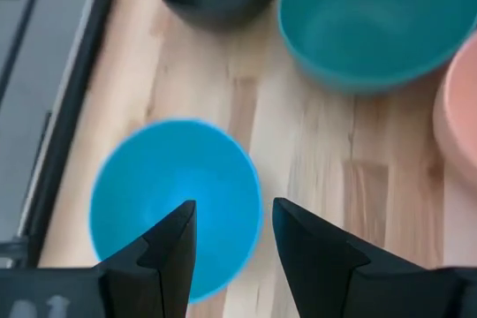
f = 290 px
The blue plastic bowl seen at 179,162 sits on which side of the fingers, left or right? left
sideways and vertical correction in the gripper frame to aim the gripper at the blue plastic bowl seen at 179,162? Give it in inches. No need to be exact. 1 inch left, 2 inches down
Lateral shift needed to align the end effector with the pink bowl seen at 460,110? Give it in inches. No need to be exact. 9 inches right
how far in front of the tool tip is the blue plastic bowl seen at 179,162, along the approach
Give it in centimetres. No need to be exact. 18 centimetres
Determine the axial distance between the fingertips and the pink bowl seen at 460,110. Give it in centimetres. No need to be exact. 16 centimetres
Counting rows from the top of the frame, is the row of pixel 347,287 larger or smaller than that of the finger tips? larger
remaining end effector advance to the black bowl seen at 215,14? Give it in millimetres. 210 millimetres
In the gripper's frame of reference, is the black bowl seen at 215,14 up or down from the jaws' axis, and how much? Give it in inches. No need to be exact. 4 inches up
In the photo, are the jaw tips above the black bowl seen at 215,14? no
